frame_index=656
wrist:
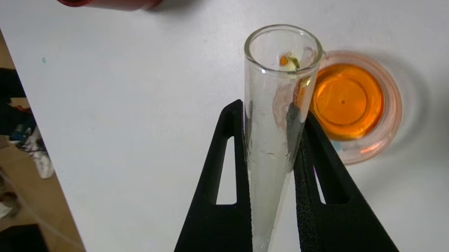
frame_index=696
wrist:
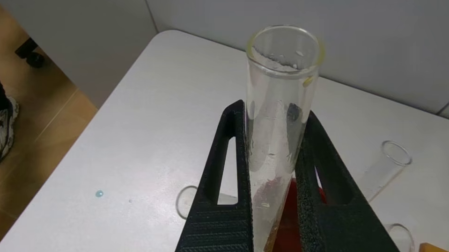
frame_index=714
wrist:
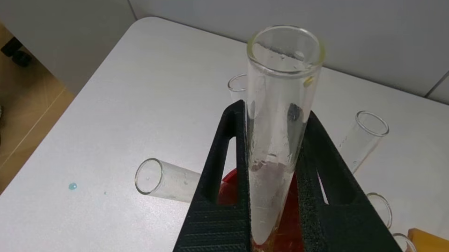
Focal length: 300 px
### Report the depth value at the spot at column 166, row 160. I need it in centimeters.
33.3 cm

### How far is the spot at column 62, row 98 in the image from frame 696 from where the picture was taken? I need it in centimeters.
142.4 cm

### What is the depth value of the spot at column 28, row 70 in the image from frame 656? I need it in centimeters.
43.8 cm

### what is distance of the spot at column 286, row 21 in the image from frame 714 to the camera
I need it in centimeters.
34.1 cm

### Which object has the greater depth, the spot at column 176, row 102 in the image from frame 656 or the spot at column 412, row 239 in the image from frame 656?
the spot at column 176, row 102 in the image from frame 656

